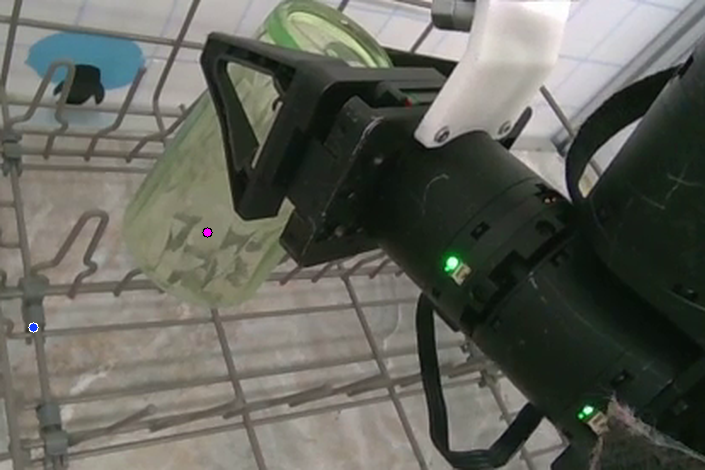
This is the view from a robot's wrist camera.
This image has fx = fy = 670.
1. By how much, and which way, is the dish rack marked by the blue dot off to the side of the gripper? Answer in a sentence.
To line the gripper up with the dish rack marked by the blue dot, it needs to move 0.129 m to the left.
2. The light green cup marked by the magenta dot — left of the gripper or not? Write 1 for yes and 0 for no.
1
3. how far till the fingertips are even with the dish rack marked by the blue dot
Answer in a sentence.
The forward offset of the dish rack marked by the blue dot from the gripper's fingertips along the tool axis is 0.224 m.
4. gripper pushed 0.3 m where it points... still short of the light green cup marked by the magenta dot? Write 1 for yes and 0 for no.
0
